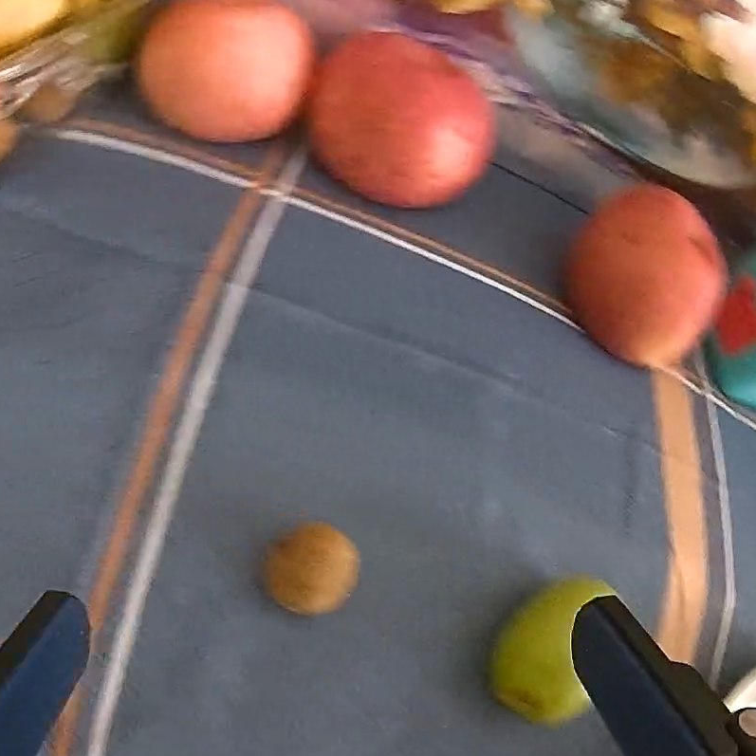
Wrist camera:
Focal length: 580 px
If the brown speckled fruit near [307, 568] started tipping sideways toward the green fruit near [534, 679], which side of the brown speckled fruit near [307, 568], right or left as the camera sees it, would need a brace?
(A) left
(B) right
B

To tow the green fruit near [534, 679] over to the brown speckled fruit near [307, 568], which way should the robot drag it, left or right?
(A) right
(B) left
B

